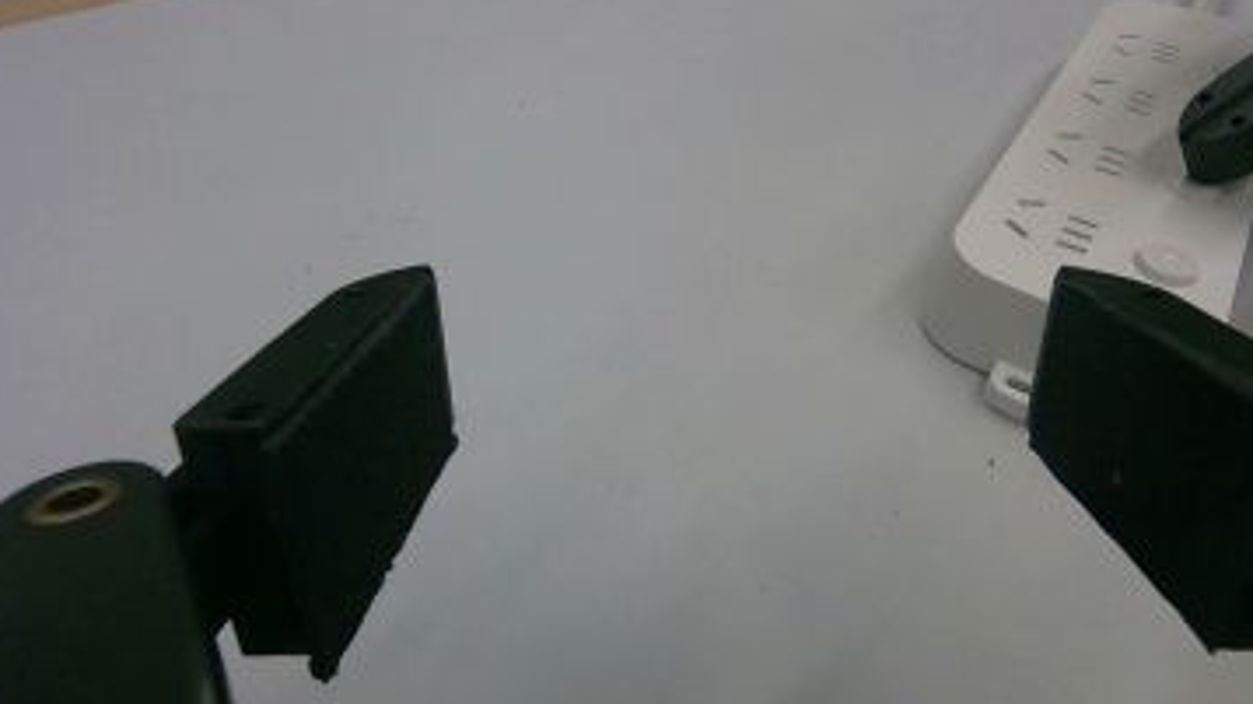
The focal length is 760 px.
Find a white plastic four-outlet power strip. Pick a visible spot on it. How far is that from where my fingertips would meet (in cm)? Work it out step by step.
Where the fingertips would meet: at (757, 357), depth ≈ 11.2 cm
White plastic four-outlet power strip: at (1090, 201), depth ≈ 21.7 cm
Ahead = object depth − fingertip depth = 21.7 − 11.2 = 10.5 cm
Right of the fingertips ≈ 10.5 cm
Down from the fingertips ≈ -4.3 cm
Straight-line distance = √(ahead² + right² + down²) = √(10.5² + 10.5² + (-4.3)²) = 15.5 cm
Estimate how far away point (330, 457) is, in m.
0.074
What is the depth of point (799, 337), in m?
0.222
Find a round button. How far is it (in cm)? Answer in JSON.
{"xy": [1167, 264], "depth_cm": 19.7}
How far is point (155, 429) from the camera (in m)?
0.196
